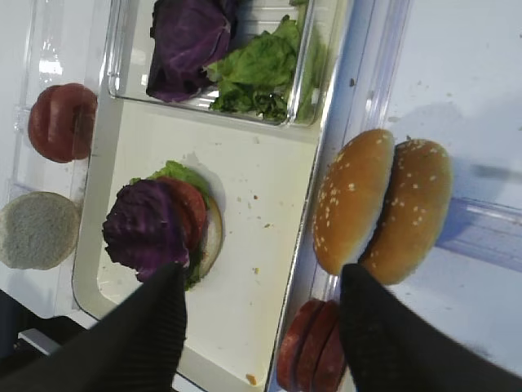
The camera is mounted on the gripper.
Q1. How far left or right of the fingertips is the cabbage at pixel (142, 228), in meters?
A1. Left by 0.098 meters.

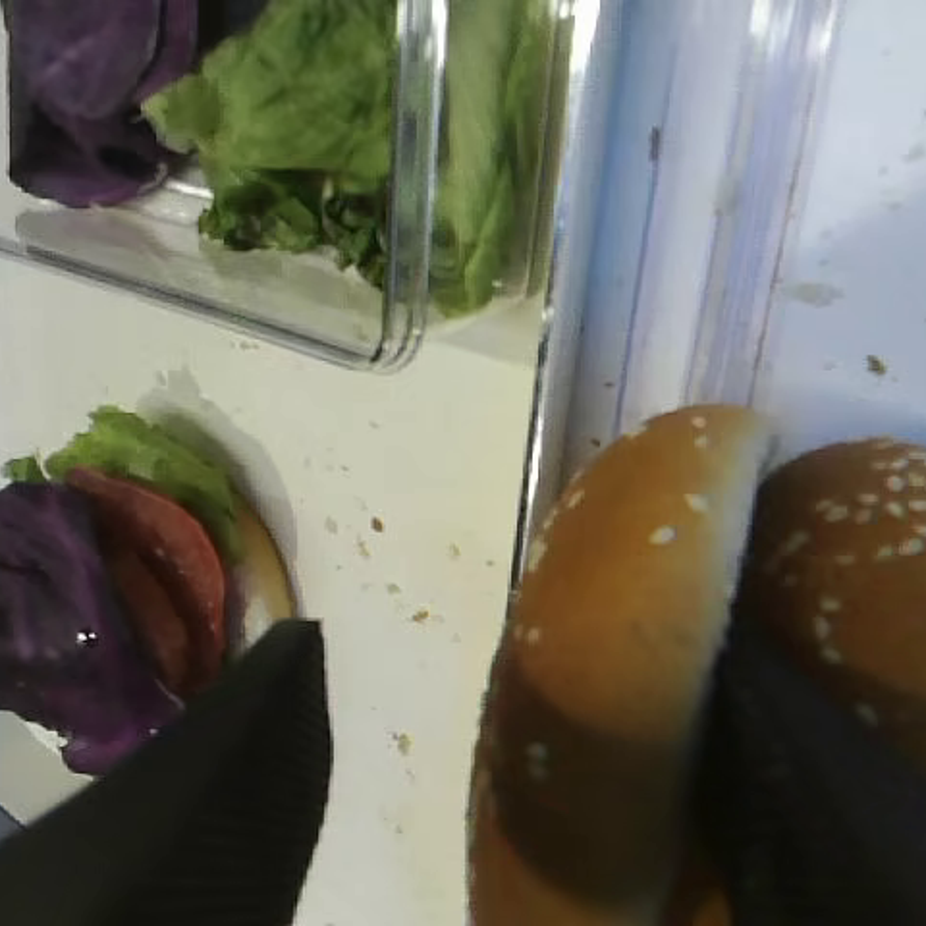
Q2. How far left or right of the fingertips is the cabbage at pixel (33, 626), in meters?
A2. Left by 0.123 meters.

